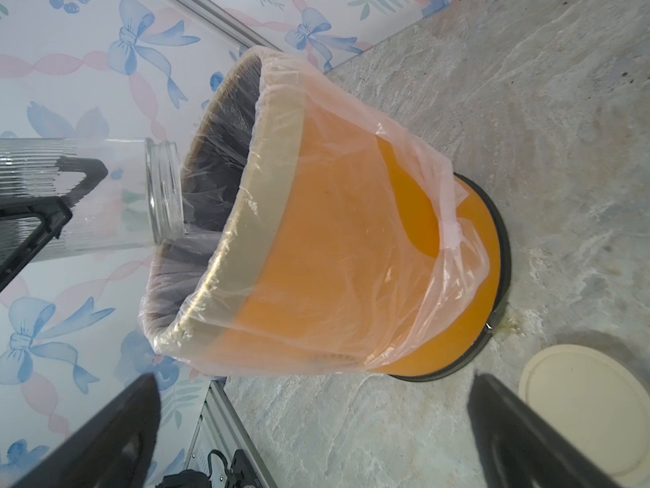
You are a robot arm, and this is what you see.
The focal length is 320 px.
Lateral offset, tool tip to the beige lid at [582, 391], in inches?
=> 7.4 in right
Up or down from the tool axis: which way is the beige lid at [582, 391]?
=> down
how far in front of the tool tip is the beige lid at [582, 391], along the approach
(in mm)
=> 95 mm
